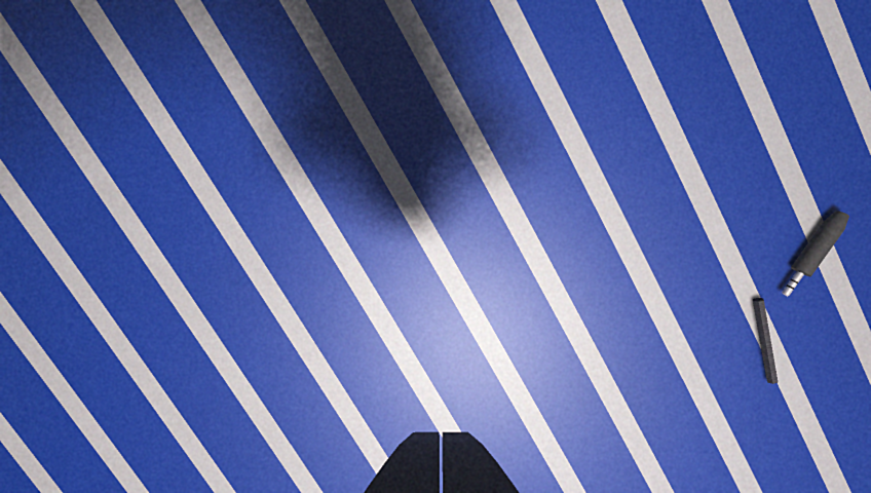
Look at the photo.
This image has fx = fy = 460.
How much lateral travel brings the tool tip in line with the plug?
A. 192 millimeters to the right
B. 192 millimeters to the left
Answer: A
How much lateral travel brings the tool tip in line with the driver bit?
A. 174 millimeters to the left
B. 174 millimeters to the right
Answer: B
How much lateral travel brings the tool tip in line with the spot at pixel (799, 306)?
A. 193 millimeters to the right
B. 193 millimeters to the left
Answer: A
How much lateral travel brings the tool tip in line with the spot at pixel (289, 399)?
A. 84 millimeters to the left
B. 84 millimeters to the right
Answer: A
How much lateral travel brings the tool tip in line with the spot at pixel (61, 435)?
A. 216 millimeters to the left
B. 216 millimeters to the right
Answer: A
Along the gripper's pointing direction, would the driver bit lie beyond a 200 millimeters advance?
A. No
B. Yes
Answer: A
How far does the TCP still need to travel forward to reach the level of the plug?
A. 225 millimeters
B. 110 millimeters
Answer: B
